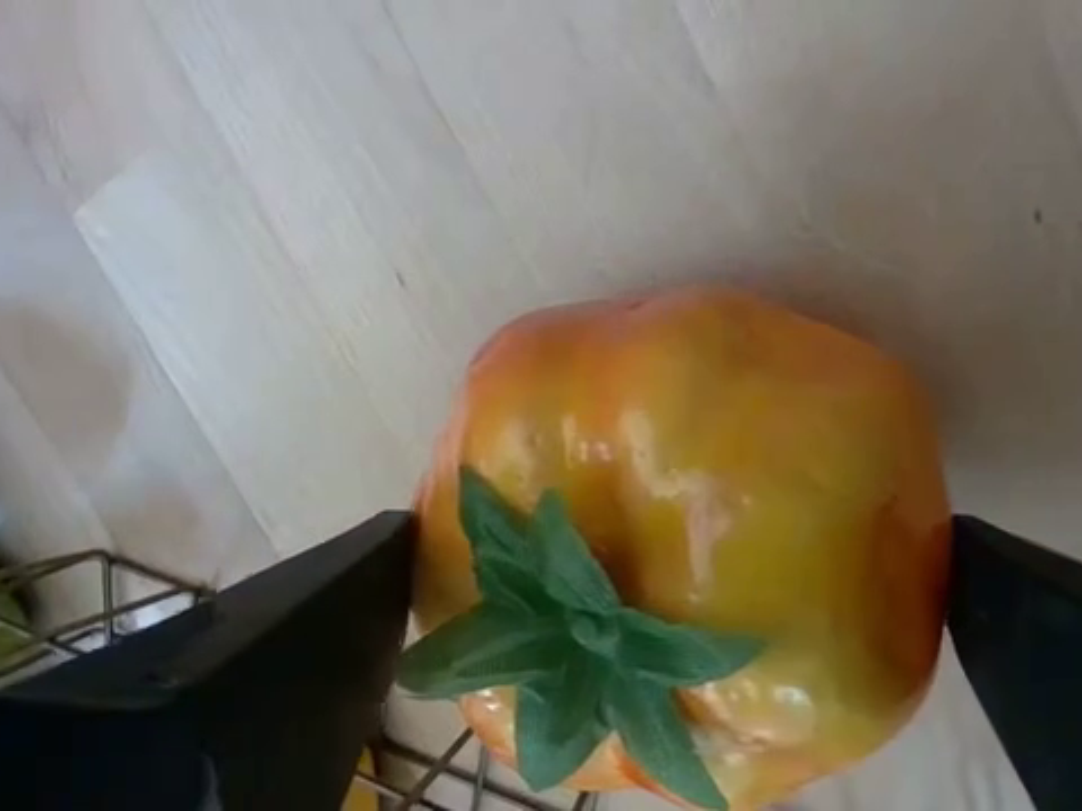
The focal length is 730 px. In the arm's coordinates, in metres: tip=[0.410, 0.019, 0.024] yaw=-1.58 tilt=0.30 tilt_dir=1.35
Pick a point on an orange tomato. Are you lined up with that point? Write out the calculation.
Orange tomato: pixel (686, 530)
Where the gripper would land: (687, 539)
Gap right in the picture ≈ 0.004 m
Gap up in the picture ≈ 0.013 m
Picture right, in the arm's axes = (cos(yaw), sin(yaw)) = (cos(-1.58), sin(-1.58)) = (-0.009, -1.000)
Picture up, in the arm's axes = (-sin(yaw), cos(yaw)) = (1.000, -0.009)
Move = gap right × picture right + gap up × picture up = 0.004 × (-0.009, -1.000) + 0.013 × (1.000, -0.009) = (0.013, -0.004) m
Goal = tip + move = (0.410, 0.019) + (0.013, -0.004) = (0.423, 0.015) m
Length of the move = √(0.013² + (-0.004)²) = 0.014 m
Lined up (within 0.02 m)? 0.014 < 0.02, so yes
